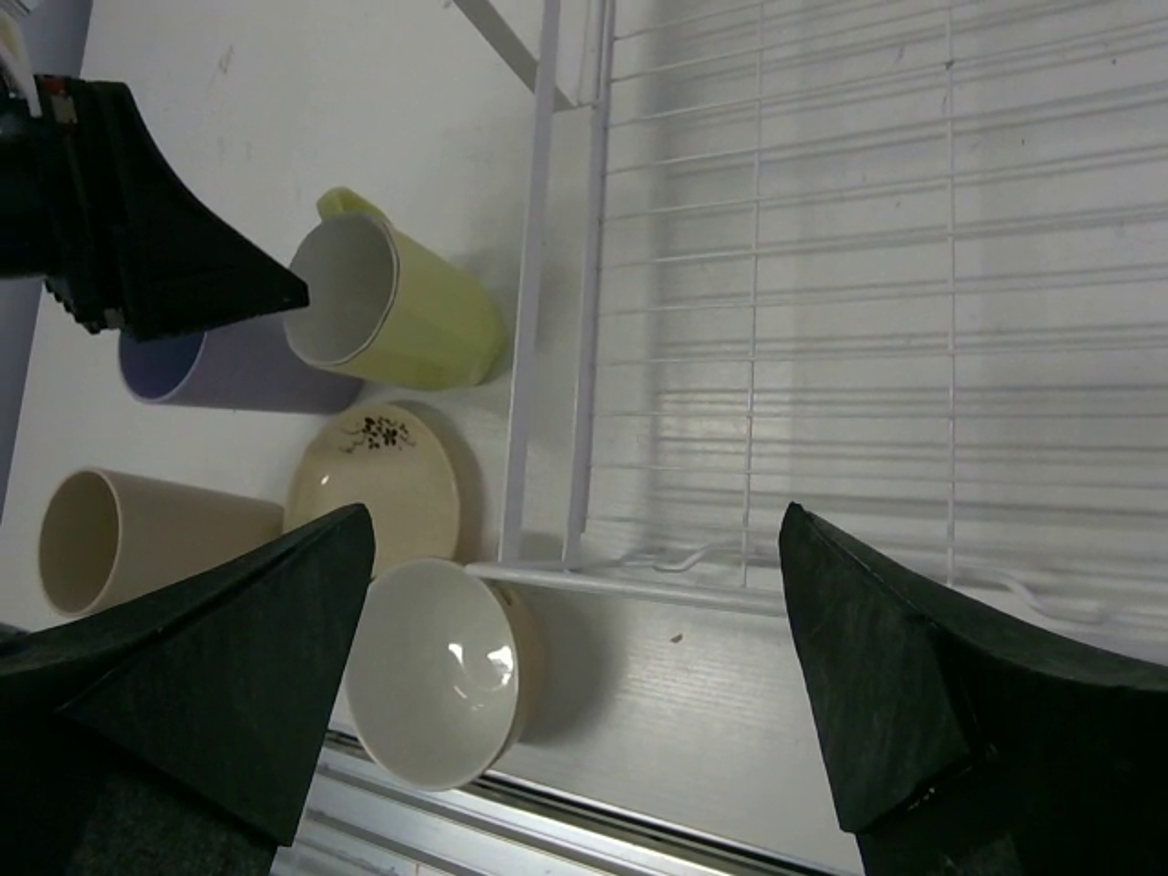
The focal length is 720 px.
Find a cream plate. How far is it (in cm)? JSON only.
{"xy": [378, 457], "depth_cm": 48.3}
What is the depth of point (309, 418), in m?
0.522
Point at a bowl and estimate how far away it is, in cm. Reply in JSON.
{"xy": [444, 676], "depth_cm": 43.5}
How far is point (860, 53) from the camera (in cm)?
37.2
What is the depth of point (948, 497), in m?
0.328
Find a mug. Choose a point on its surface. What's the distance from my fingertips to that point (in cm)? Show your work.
Where the fingertips would meet: pixel (573, 523), depth: about 14.9 cm
Mug: pixel (395, 314), depth: about 35.2 cm
Ahead = object depth - fingertip depth = 35.2 - 14.9 = 20.3 cm
Right of the fingertips: about -9.5 cm
Down from the fingertips: about -7.7 cm
Total distance = sqrt(ahead^2 + right^2 + down^2) = sqrt(20.3^2 + (-9.5)^2 + (-7.7)^2) = 23.7 cm
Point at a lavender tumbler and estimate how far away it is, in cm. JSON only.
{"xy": [241, 365], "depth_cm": 41.9}
